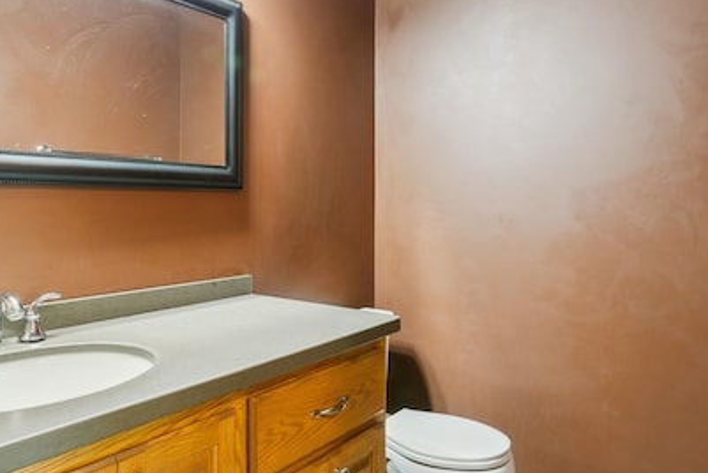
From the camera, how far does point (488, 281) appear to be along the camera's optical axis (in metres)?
2.07

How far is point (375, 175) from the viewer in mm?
2320

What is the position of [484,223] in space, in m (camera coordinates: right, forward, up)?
(0.49, 2.07, 0.05)

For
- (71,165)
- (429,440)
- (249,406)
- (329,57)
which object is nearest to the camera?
(249,406)

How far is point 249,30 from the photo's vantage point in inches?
66.7

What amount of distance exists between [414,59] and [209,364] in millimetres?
1674

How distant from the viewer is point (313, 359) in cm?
109

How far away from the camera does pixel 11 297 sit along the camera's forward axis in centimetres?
101

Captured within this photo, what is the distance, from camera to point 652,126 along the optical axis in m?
1.76

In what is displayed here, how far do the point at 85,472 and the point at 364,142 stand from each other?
177cm

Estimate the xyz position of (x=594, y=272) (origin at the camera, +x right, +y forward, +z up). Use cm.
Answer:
(80, 188, -12)

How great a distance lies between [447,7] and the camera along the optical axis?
6.94ft

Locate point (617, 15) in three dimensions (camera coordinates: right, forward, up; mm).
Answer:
(847, 1795, 724)

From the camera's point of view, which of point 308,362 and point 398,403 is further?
point 398,403

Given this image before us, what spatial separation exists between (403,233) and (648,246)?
87cm

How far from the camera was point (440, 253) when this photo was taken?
2.17m

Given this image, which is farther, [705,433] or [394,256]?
[394,256]

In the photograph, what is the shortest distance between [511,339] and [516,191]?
547 mm

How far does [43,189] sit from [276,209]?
2.60 feet

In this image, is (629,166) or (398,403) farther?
(398,403)

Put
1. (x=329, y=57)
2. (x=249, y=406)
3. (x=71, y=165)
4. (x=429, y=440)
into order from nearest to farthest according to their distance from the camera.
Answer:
1. (x=249, y=406)
2. (x=71, y=165)
3. (x=429, y=440)
4. (x=329, y=57)

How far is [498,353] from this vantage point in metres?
2.06

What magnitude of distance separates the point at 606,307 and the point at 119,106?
1.64 meters
